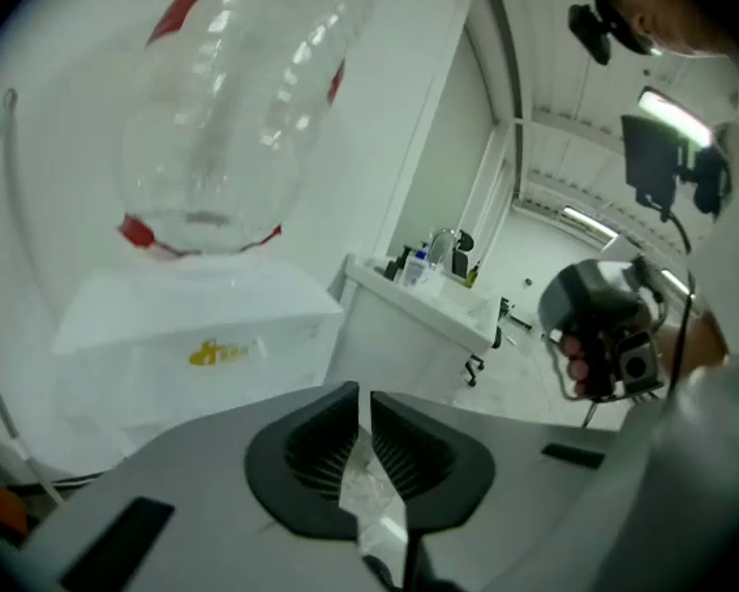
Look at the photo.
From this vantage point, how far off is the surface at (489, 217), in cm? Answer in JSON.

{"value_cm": 288.2}

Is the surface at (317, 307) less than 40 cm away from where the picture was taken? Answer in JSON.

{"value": true}

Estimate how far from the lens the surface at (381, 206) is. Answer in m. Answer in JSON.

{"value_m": 0.704}

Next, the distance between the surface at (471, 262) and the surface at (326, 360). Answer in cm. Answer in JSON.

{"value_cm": 349.4}

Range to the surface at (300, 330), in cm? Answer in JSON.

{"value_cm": 21.0}

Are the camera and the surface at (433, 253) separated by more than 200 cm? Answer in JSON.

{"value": false}

